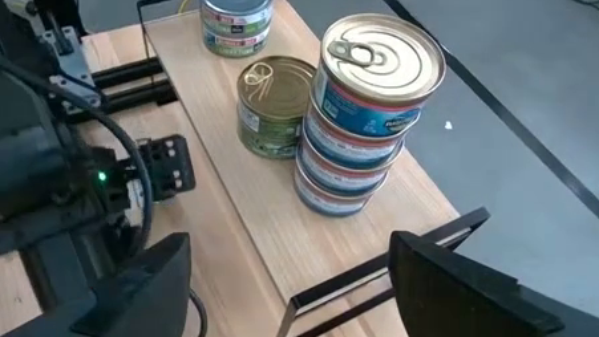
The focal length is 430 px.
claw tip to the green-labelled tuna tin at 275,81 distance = 0.33m
